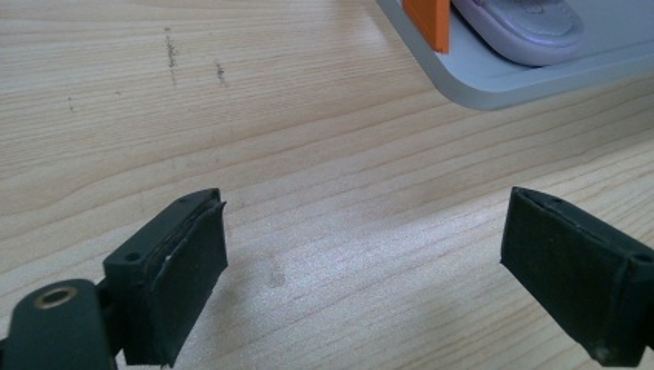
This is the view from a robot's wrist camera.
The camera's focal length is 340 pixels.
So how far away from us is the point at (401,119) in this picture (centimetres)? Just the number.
15.4
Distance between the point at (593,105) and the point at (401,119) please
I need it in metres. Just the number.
0.106
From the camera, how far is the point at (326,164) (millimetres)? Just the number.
138
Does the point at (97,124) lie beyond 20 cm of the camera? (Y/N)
N.
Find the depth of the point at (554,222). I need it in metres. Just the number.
0.067
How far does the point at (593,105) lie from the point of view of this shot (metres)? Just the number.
0.172
